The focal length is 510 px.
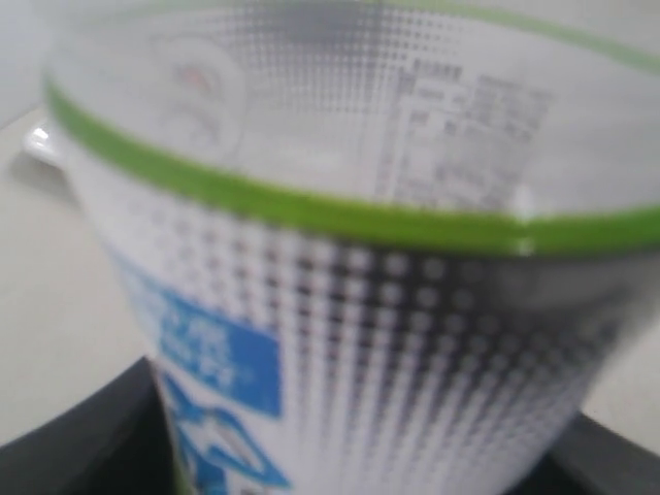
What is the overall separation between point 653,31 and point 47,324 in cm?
40.1

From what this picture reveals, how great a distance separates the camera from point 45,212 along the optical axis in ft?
0.984

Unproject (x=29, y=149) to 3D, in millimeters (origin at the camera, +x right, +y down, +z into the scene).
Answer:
(-205, -52, 351)

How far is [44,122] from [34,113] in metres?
0.026

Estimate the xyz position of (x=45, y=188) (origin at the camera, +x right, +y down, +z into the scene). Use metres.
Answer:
(-0.176, -0.023, 0.319)

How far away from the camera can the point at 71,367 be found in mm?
215

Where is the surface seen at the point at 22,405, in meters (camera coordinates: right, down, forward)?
(-0.122, 0.072, 0.204)

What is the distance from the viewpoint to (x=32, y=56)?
40.2 centimetres

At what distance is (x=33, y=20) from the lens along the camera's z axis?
15.63 inches

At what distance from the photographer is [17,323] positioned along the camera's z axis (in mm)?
239

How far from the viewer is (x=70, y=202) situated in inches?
11.96

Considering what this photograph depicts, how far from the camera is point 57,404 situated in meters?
0.202

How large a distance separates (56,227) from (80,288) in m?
0.059

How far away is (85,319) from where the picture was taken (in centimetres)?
23.3

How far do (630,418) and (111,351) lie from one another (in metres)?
0.196

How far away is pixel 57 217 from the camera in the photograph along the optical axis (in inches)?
11.63
